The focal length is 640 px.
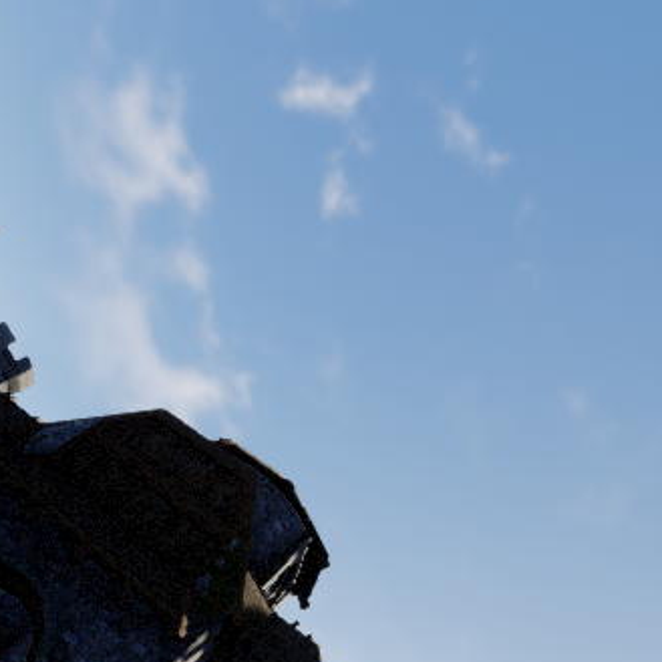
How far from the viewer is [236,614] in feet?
37.3

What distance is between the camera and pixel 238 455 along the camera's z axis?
62.0ft

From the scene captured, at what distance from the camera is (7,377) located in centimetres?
3716

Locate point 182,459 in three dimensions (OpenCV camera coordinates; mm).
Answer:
(-3461, 2973, 14251)

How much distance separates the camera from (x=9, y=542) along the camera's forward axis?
37.4 ft

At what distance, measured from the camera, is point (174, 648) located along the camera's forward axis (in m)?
10.5

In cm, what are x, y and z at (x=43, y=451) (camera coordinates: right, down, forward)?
(-645, 266, 1334)

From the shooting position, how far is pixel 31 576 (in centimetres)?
1068

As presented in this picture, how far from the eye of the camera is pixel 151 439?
1452cm

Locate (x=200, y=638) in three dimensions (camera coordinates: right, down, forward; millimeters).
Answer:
(-2379, 5639, 10823)

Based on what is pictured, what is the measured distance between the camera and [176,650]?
10.5 metres

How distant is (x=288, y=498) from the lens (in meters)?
18.4
